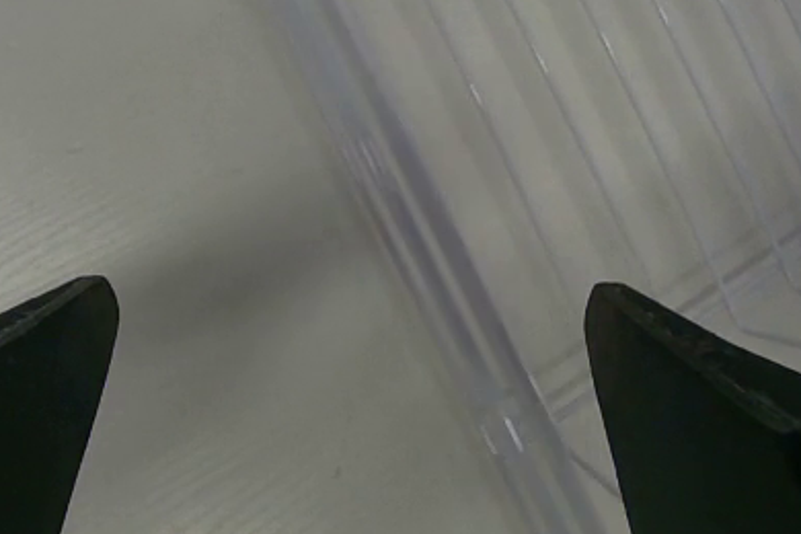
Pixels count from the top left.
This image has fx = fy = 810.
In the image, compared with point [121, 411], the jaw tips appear higher.
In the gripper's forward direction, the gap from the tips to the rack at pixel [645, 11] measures 19.3cm.
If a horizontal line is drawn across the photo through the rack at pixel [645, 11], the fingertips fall below it.
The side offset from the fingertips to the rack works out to 11.5cm to the right.
